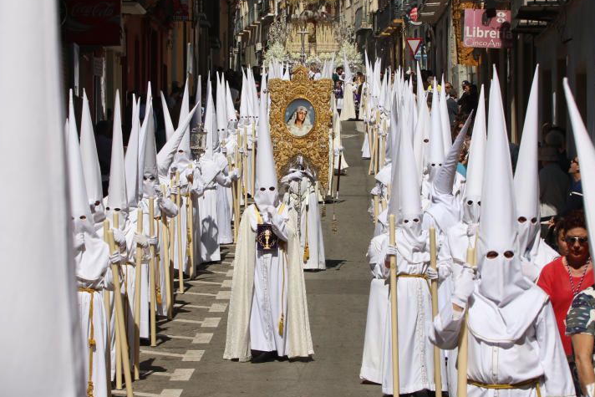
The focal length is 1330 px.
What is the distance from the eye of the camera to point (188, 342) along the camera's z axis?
1482cm

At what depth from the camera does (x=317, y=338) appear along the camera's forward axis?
1484cm

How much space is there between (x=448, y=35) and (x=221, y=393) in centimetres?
3390

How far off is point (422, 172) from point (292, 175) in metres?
4.18

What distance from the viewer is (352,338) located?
14.8 m

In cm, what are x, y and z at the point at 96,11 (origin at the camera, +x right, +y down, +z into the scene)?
(-338, -315, 2241)

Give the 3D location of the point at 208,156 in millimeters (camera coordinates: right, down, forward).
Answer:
(-1482, -696, 22205)

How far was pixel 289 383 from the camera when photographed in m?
12.3

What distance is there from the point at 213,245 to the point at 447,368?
433 inches

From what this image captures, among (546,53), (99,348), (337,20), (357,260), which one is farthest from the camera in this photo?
(337,20)

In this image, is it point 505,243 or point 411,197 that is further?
point 411,197

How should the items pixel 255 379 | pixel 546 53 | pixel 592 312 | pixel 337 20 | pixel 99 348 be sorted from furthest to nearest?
pixel 337 20 → pixel 546 53 → pixel 255 379 → pixel 99 348 → pixel 592 312

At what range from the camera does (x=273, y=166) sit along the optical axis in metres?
14.1

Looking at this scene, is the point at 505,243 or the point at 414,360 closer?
the point at 505,243

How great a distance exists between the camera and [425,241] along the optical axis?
466 inches

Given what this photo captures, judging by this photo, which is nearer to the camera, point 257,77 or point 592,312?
point 592,312

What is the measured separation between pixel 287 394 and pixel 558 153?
4.42m

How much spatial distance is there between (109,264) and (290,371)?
3018 millimetres

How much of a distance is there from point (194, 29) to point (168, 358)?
41.7m

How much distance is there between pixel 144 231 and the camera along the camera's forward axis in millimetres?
15479

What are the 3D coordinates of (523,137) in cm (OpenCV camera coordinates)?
(134, -36, 792)

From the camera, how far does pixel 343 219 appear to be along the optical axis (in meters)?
26.2

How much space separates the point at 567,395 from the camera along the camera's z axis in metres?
7.29
